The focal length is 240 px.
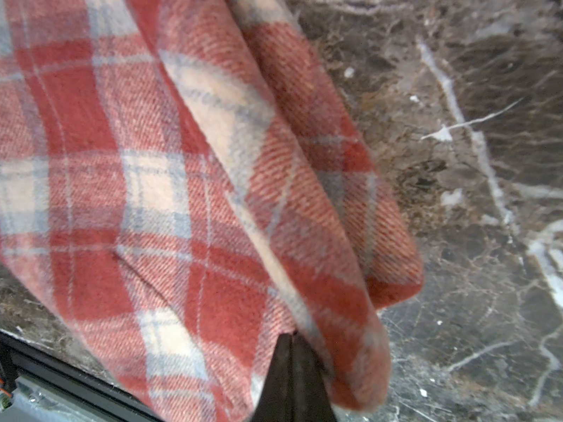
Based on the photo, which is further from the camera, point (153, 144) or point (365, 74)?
point (153, 144)

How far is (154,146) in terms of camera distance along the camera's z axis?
121 mm

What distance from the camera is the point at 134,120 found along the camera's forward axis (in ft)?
0.39

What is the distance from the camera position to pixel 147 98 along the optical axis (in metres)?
0.11

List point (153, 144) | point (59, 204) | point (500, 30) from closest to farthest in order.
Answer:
point (500, 30) → point (153, 144) → point (59, 204)

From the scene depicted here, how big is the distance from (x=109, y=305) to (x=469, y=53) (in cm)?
22.5

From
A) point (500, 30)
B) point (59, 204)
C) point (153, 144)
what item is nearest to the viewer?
point (500, 30)

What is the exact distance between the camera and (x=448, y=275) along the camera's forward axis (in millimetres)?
112

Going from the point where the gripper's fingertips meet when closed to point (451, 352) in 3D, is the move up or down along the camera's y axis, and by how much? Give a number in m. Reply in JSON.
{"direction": "down", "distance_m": 0.022}

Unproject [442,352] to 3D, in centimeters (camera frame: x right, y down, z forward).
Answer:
(8.9, 7.3, 12.5)

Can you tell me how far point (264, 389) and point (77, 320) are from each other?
16.5 centimetres

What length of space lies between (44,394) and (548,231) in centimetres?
48.4

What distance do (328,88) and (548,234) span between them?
10.9 centimetres

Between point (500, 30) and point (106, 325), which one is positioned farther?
point (106, 325)

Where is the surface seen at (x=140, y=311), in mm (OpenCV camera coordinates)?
(-88, 59, 154)

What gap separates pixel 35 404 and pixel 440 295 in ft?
1.55

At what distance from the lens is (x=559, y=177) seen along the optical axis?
8.7 cm

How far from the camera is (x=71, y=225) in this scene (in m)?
0.15

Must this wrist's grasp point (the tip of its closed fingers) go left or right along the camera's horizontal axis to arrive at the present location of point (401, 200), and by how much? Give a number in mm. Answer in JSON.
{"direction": "right", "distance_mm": 52}

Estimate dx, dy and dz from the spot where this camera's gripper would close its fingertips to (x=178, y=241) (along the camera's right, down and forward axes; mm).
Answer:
(-61, -34, 40)

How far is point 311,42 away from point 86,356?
0.33 meters

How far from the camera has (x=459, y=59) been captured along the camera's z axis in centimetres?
8.6

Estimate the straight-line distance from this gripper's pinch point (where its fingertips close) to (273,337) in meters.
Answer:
0.02

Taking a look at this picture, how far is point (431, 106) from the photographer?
0.09 metres

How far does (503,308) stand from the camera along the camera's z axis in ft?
0.35

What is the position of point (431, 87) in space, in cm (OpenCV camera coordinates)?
(6.1, -4.7, 9.2)

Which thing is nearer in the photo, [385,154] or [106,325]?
[385,154]
